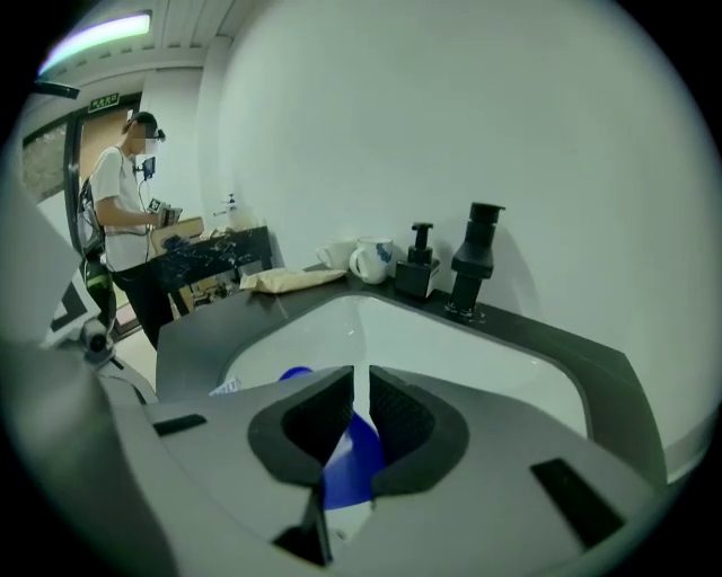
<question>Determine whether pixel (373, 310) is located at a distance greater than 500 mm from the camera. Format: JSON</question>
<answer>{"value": false}</answer>
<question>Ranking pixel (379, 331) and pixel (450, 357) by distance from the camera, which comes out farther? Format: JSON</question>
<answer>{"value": "pixel (379, 331)"}</answer>
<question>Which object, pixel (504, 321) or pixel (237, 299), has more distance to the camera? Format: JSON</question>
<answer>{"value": "pixel (237, 299)"}</answer>
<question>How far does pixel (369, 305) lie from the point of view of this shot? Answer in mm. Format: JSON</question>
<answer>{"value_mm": 346}</answer>
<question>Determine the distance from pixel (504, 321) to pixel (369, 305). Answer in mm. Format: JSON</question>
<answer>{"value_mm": 260}</answer>
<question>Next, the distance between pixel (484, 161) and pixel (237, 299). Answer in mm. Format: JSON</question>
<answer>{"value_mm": 535}</answer>
